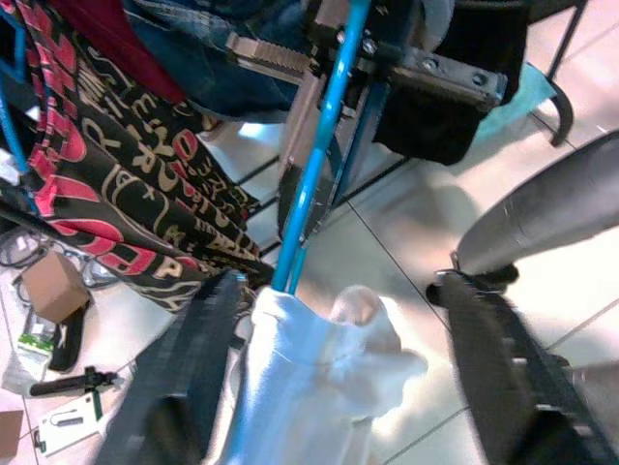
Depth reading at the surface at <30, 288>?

Roughly 108.2 centimetres.

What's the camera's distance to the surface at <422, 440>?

Roughly 83.4 centimetres.

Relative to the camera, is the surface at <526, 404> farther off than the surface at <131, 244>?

Nope.

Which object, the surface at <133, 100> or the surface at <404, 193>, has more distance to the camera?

The surface at <404, 193>.

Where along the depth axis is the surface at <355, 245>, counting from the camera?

Roughly 99.8 centimetres.

